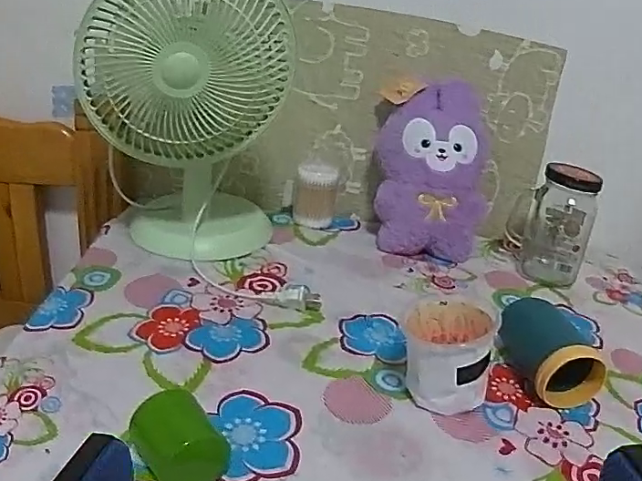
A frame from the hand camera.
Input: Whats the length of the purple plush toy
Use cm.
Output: About 21.0 cm, I think.
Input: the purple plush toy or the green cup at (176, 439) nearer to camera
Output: The green cup.
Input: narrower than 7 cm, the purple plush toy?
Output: No.
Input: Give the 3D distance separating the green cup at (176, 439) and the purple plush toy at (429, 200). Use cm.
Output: It comes to 44.2 cm.
